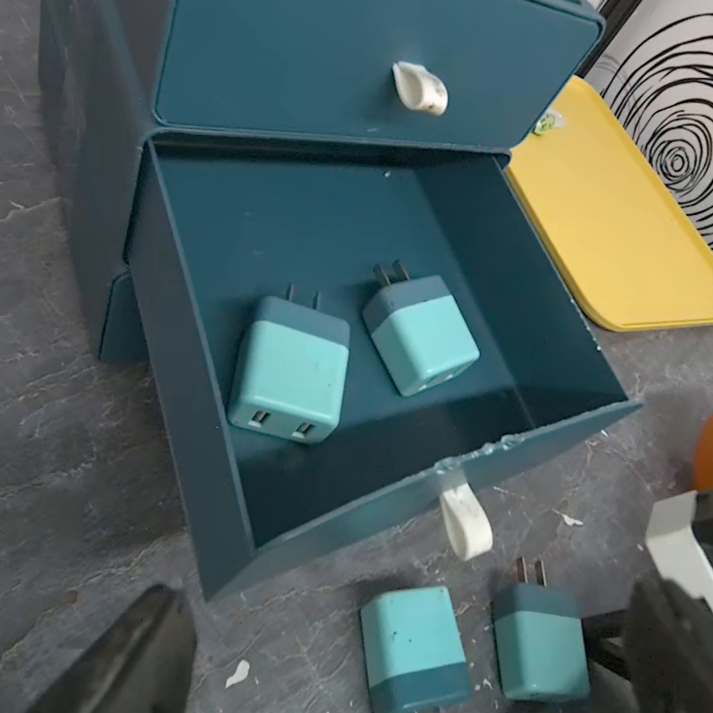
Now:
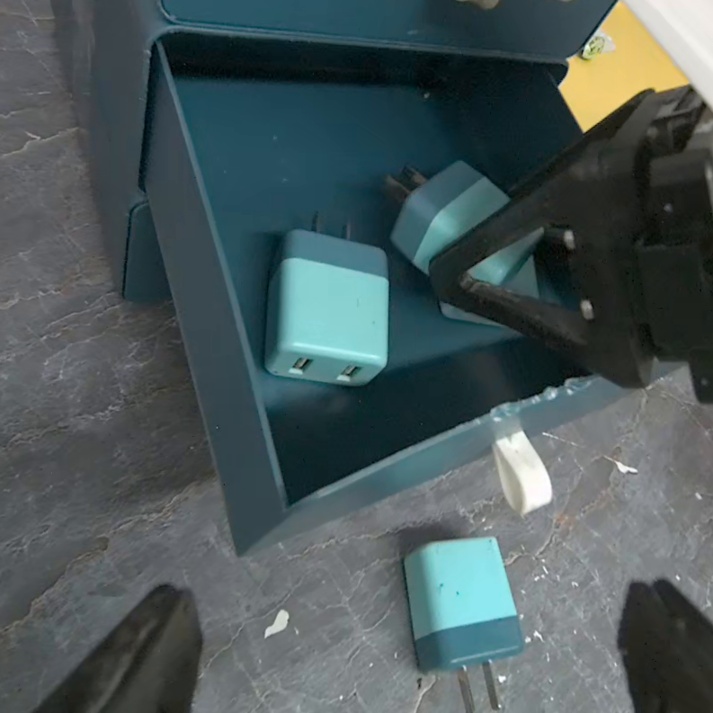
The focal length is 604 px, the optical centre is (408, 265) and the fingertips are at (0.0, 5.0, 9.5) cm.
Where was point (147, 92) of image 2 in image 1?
[136, 180]
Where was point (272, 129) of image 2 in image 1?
[246, 207]
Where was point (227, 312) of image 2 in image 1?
[204, 377]
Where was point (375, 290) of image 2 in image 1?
[334, 356]
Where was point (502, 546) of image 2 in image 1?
[453, 596]
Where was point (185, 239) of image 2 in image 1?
[164, 308]
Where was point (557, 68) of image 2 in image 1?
[501, 156]
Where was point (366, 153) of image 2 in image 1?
[329, 227]
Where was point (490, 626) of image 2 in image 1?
[440, 672]
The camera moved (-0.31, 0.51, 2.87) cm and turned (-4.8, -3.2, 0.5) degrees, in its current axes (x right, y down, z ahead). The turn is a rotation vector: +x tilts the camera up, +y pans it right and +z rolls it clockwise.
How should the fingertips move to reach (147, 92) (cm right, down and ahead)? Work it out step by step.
In image 1: (136, 180)
Lens distortion: small, but non-square pixels can throw off triangulation
Depth by eye: about 19.6 cm
Right of the camera: about -8.5 cm
Down from the camera: about -5.3 cm
Offset = (right, down, depth) - fingertips = (-8.5, -5.3, 19.6) - (0.0, 5.0, 9.5) = (-8.5, -10.3, 10.1) cm
Is that point where the fingertips would close? no
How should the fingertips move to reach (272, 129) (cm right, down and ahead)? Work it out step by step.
In image 1: (246, 207)
Lens distortion: small, but non-square pixels can throw off triangulation
Depth by eye: about 27.3 cm
Right of the camera: about -6.1 cm
Down from the camera: about -5.8 cm
Offset = (right, down, depth) - fingertips = (-6.1, -5.8, 27.3) - (0.0, 5.0, 9.5) = (-6.1, -10.8, 17.8) cm
Is that point where the fingertips would close? no
